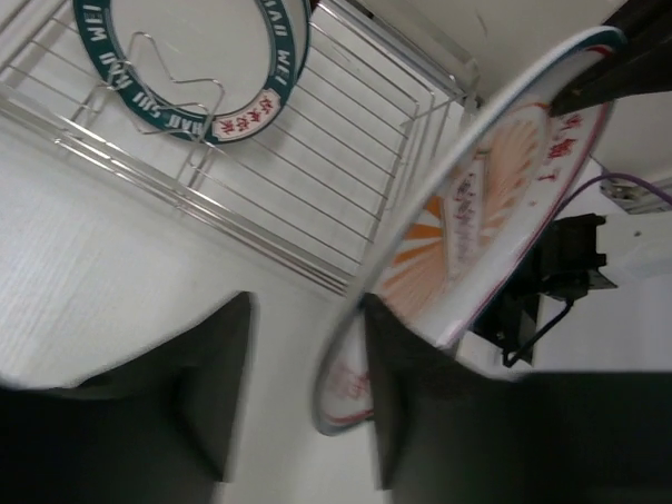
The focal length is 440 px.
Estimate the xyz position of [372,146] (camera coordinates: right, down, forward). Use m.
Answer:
(0.044, -0.130, 0.541)

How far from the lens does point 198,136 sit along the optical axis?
16.09 inches

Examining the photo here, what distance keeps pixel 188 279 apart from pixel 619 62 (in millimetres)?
354

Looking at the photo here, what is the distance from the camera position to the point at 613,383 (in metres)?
0.034

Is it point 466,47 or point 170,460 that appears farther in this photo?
point 466,47

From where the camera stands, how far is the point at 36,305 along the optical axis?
0.338 meters

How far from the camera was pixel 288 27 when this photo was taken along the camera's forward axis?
35.1 cm

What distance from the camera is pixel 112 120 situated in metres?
0.397

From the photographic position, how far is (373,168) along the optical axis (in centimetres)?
53.4

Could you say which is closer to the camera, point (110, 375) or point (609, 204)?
point (110, 375)

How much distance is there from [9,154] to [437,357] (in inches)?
15.96

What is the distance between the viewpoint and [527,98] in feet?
0.515

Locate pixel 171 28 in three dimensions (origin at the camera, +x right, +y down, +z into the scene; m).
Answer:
(-0.142, -0.193, 0.370)

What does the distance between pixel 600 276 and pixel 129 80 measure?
1.634 ft

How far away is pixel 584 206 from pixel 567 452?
810 millimetres

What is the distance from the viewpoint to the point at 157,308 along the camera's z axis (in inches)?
15.03

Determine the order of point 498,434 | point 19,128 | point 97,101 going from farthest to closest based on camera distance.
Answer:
point 97,101, point 19,128, point 498,434

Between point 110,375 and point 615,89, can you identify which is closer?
point 110,375

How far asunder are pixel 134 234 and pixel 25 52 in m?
0.184

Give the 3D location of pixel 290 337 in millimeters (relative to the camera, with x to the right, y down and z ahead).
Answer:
(-46, 86, 438)

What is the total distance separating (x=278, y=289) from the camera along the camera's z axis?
0.442 metres

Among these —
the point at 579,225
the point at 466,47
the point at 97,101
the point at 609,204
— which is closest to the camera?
the point at 97,101

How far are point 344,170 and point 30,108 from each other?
1.022ft
